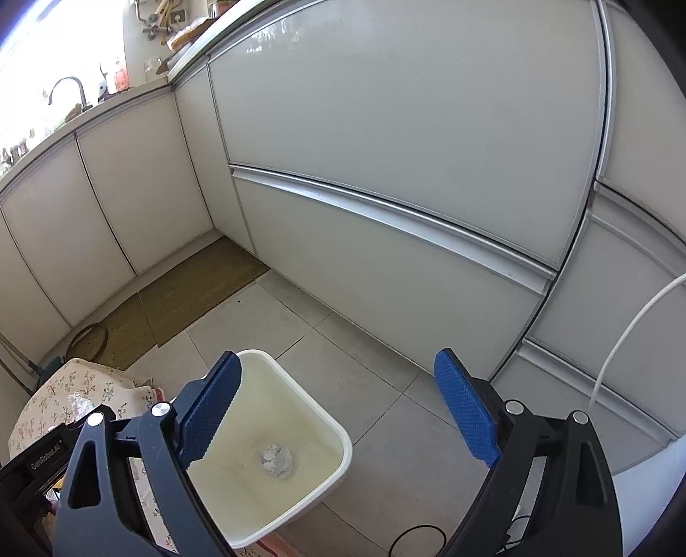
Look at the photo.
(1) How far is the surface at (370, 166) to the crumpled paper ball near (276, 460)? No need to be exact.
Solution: Roughly 550 mm.
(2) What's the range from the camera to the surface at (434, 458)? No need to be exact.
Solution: 437 mm, roughly.
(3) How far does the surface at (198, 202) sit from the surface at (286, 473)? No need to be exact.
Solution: The distance is about 1004 mm.
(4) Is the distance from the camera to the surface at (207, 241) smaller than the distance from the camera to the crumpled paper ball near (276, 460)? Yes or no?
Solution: No
